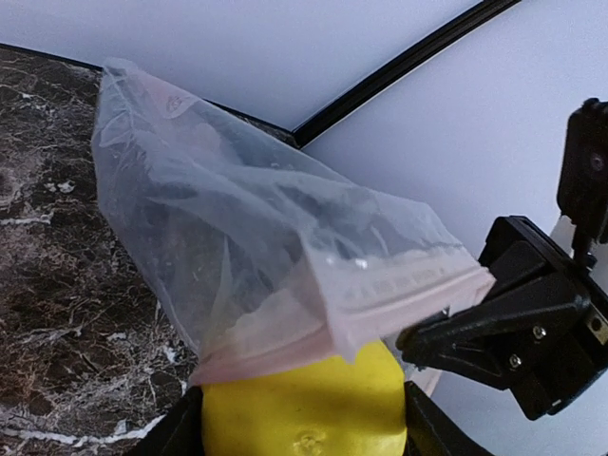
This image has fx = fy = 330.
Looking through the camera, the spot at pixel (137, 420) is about 18.6 cm away.
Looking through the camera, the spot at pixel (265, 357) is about 7.9 cm away.
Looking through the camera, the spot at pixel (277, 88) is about 53.9 cm away.
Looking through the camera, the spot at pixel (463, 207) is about 53.7 cm away.
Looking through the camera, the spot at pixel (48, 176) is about 21.5 cm away.
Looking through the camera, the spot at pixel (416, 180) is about 58.7 cm away.
